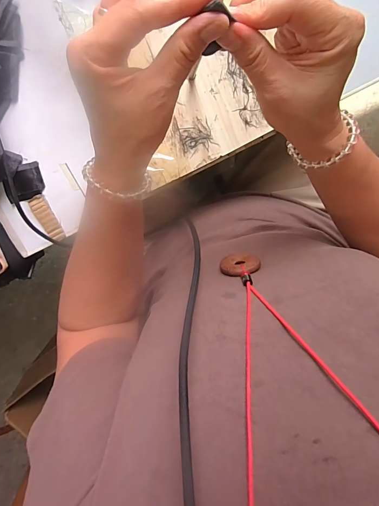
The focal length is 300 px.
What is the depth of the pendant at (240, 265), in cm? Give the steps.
Edges: (219, 265), (261, 265)
Real size ≈ 4.0 cm
Size in pixels = 261 − 219 = 42 px
Depth = focal length × real size ÷ size in pixels = 300 × 4.0 ÷ 42 = 28.6 cm
